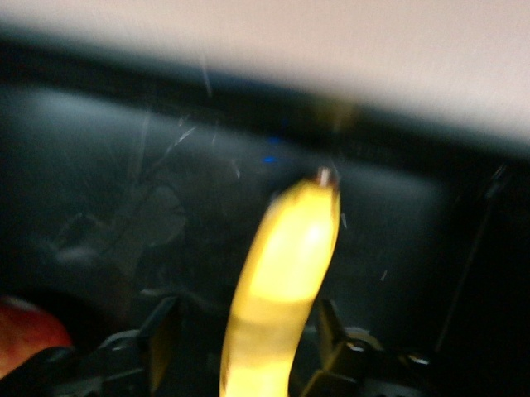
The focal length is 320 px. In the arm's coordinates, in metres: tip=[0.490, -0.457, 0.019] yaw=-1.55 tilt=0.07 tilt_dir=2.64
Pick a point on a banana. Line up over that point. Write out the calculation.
Banana: at (286, 290)
Where the gripper would land: (247, 323)
Offset right in the picture ≈ 0.020 m
Offset up in the picture ≈ 0.032 m
Picture right, in the arm's axes = (cos(yaw), sin(yaw)) = (cos(-1.55), sin(-1.55)) = (0.021, -1.000)
Picture up, in the arm's axes = (-sin(yaw), cos(yaw)) = (1.000, 0.021)
Move = offset right × picture right + offset up × picture up = 0.020 × (0.021, -1.000) + 0.032 × (1.000, 0.021) = (0.032, -0.019) m
New position = tip + move = (0.490, -0.457) + (0.032, -0.019) = (0.522, -0.476) m
Length of the move = √(0.032² + (-0.019)²) = 0.037 m
Lined up before moving (within 0.02 m)? 0.037 ≥ 0.02, so no
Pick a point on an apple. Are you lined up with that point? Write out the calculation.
Apple: at (26, 339)
Where the gripper would land: (247, 323)
Offset right in the picture ≈ -0.107 m
Offset up in the picture ≈ -0.001 m
Picture right, in the arm's axes = (cos(yaw), sin(yaw)) = (cos(-1.55), sin(-1.55)) = (0.021, -1.000)
Picture up, in the arm's axes = (-sin(yaw), cos(yaw)) = (1.000, 0.021)
Move = offset right × picture right + offset up × picture up = -0.107 × (0.021, -1.000) + (-0.001) × (1.000, 0.021) = (-0.003, 0.107) m
New position = tip + move = (0.490, -0.457) + (-0.003, 0.107) = (0.487, -0.350) m
Length of the move = √((-0.003)² + 0.107²) = 0.107 m
Lined up (within 0.02 m)? 0.107 ≥ 0.02, so no
